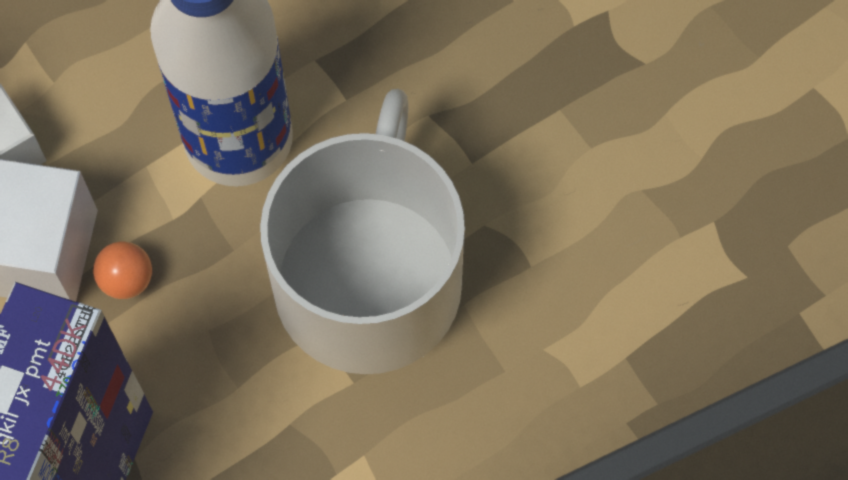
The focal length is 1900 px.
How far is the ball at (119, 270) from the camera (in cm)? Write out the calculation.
Actual size ~ 2.6 cm
Endpoints: (94, 270), (151, 270)
Apparent size = 151 - 94 = 57 px
Distance = focal length * actual size / apparent size = 1900 * 2.6 / 57 = 86.7 cm
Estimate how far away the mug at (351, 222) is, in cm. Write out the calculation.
Actual size ~ 11.4 cm
Endpoints: (312, 147), (421, 356)
Apparent size = sqrt((421 - 312)**2 + (356 - 147)**2) = 236 px
Distance = focal length * actual size / apparent size = 1900 * 11.4 / 236 = 91.8 cm
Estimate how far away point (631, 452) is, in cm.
41.0
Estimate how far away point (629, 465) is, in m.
0.409
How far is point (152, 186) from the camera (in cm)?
93.3
